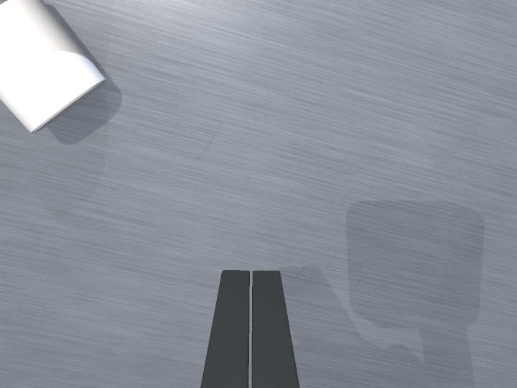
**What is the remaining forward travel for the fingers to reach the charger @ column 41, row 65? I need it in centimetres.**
4.5 centimetres

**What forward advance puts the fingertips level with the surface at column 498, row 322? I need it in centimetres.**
6.7 centimetres

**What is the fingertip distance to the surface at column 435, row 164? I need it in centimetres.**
10.3 centimetres

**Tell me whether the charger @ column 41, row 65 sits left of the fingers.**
Yes

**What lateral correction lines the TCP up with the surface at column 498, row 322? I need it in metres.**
0.120 metres to the right

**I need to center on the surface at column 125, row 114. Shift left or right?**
Left

